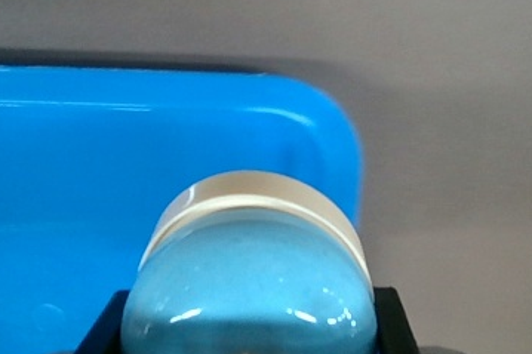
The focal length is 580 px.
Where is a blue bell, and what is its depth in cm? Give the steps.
Position in the image: (245, 296)
Edge pixels: (125, 314), (374, 314)
Span in the image = 374 - 125 = 249 px
Real span ≈ 5.5 cm
Distance = focal length × real span / span in the image = 580 × 5.5 / 249 = 12.8 cm
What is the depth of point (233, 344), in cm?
11.6
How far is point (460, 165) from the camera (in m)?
0.253
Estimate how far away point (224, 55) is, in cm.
23.3
